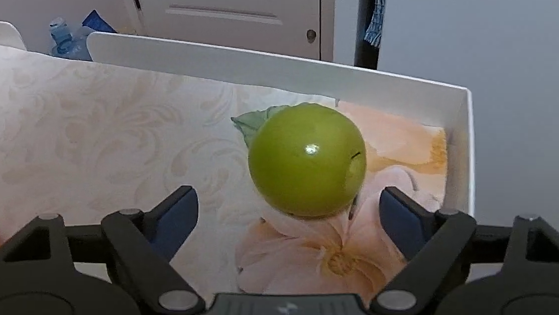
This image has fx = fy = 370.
Does the green apple at column 307, row 159 have a width larger than 80 millimetres? No.
